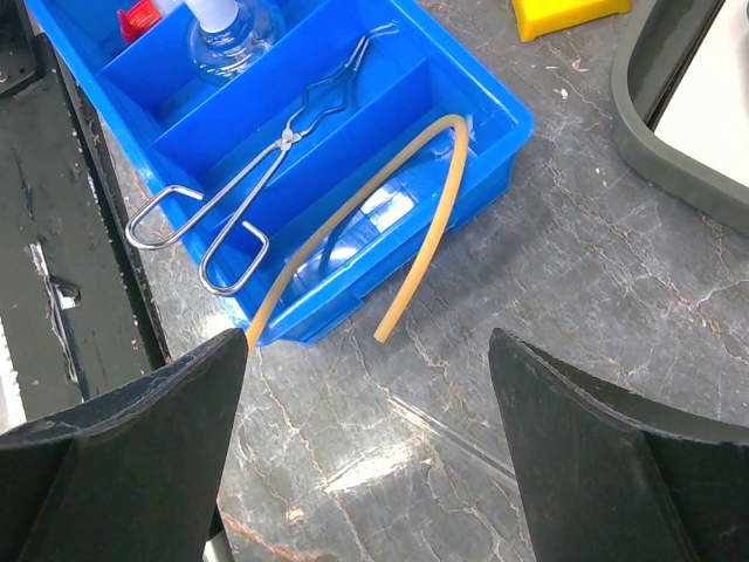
How far is the tubing located at (363, 193) laterally from where the fingertips are in meters? Use a full sentence.
The arm's lateral step to align the jaws with the tubing located at (363, 193) is 0.003 m to the left.
Robot self-check: advance 0.09 m in gripper direction; still short of the tubing located at (363, 193)?
yes
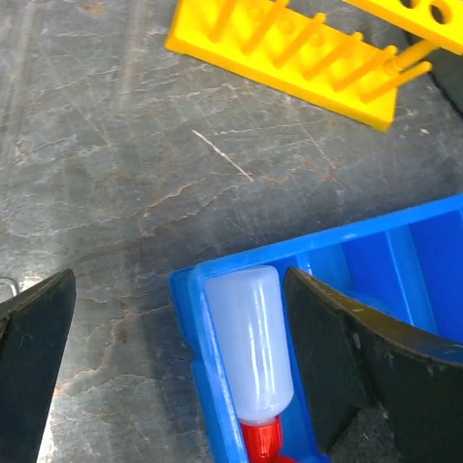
How far is the bottle laterally from where the fingertips are in meters? Use a full sentence.
The arm's lateral step to align the jaws with the bottle is 0.046 m to the right.
Robot self-check: advance 0.03 m in gripper direction; still short of the bottle?
yes
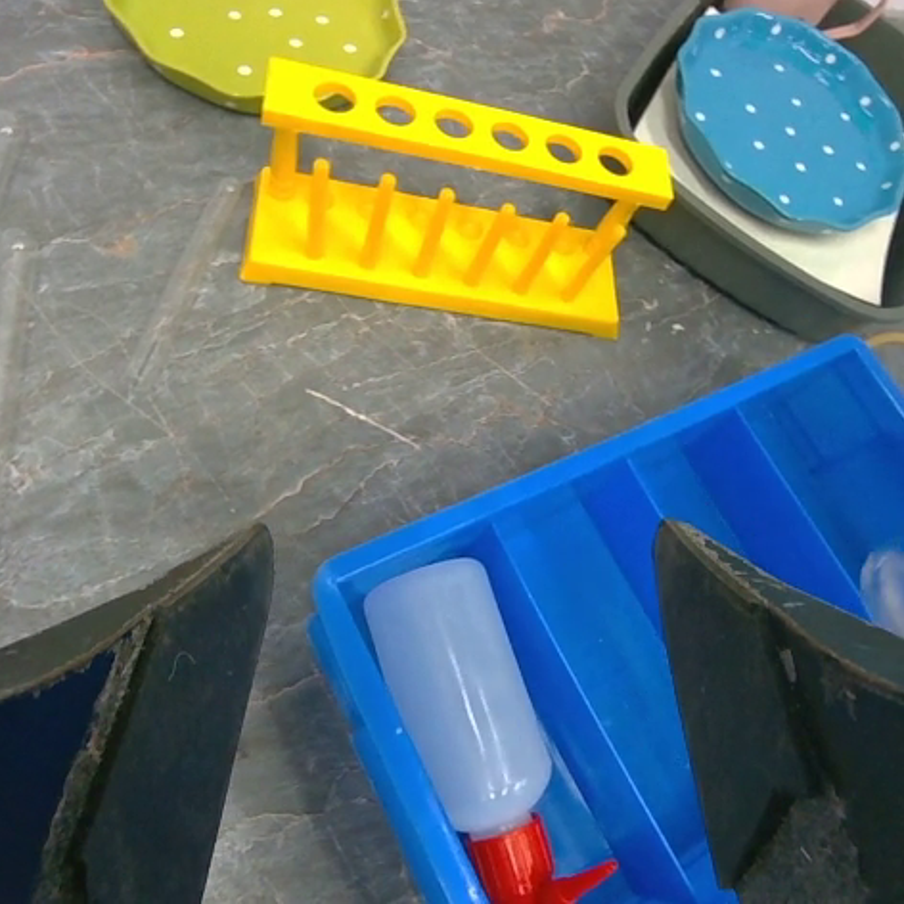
How far is the bottle located at (445, 654) laterally from where the fingertips are in meters? Use a full sentence.
The arm's lateral step to align the jaws with the bottle located at (445, 654) is 0.009 m to the left.
Robot self-check: advance 0.1 m in gripper direction; still short of the yellow rack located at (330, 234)?
yes
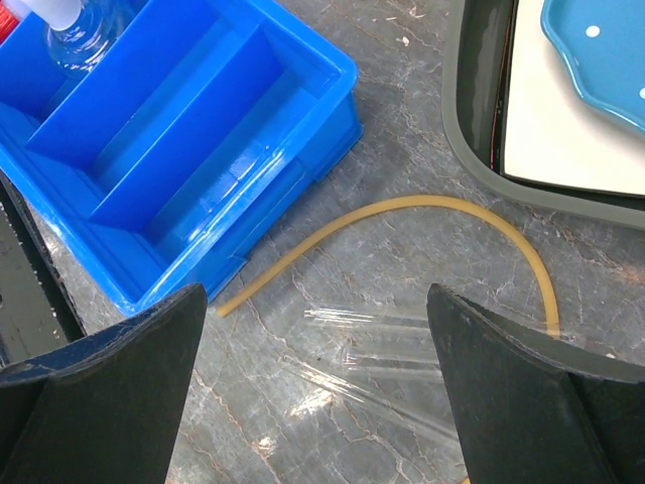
How far is the bottle located at (84, 27) laterally from where the fingertips are in meters? Use a full sentence.
The arm's lateral step to align the jaws with the bottle located at (84, 27) is 0.170 m to the left.
Robot self-check: advance 0.5 m in gripper direction; still short of the bottle located at (84, 27)?
no
